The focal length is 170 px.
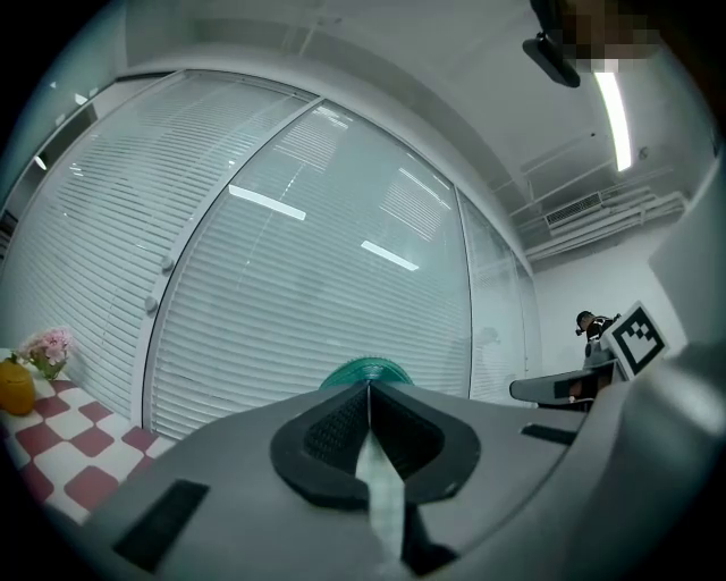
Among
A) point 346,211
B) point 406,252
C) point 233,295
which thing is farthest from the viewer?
point 406,252

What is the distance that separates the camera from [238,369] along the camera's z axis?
314mm

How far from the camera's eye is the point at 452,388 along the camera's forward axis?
583 millimetres

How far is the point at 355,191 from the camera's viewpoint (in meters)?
0.59

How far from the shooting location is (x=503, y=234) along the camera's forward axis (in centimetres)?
144.0

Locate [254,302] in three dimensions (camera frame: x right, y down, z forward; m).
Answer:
(-0.260, 0.021, 0.365)

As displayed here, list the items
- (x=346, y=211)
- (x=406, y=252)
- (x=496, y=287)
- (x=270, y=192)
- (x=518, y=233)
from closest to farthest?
(x=270, y=192) → (x=346, y=211) → (x=406, y=252) → (x=496, y=287) → (x=518, y=233)

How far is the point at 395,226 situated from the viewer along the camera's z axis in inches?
25.23

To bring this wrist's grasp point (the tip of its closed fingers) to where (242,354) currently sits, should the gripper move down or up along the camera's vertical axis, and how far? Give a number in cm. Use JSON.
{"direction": "down", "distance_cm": 8.4}

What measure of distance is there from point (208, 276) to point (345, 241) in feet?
1.27

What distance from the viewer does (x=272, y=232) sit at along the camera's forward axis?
0.42m

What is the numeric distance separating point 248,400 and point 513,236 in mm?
2761

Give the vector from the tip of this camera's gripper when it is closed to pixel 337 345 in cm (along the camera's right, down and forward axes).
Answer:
(-7.9, 8.3, 32.4)

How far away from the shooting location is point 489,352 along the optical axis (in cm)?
76.6

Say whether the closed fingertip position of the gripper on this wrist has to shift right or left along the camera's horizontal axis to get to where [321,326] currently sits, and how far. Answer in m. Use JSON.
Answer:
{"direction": "left", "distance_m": 0.118}

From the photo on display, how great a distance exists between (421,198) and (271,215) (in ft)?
2.36

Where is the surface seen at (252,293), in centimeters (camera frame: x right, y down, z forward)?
(-26.7, 0.0, 36.7)

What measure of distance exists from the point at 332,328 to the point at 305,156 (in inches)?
25.03

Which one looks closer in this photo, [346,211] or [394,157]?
[346,211]

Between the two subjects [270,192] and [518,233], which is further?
[518,233]

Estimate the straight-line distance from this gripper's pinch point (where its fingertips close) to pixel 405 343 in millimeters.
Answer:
454

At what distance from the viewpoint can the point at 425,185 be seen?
863mm

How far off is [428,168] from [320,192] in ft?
2.89

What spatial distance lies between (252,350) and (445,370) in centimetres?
63.7

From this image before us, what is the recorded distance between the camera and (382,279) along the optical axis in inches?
21.63

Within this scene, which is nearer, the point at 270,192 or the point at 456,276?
the point at 270,192

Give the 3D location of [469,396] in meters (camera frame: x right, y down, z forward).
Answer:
(0.458, 0.453, 0.616)
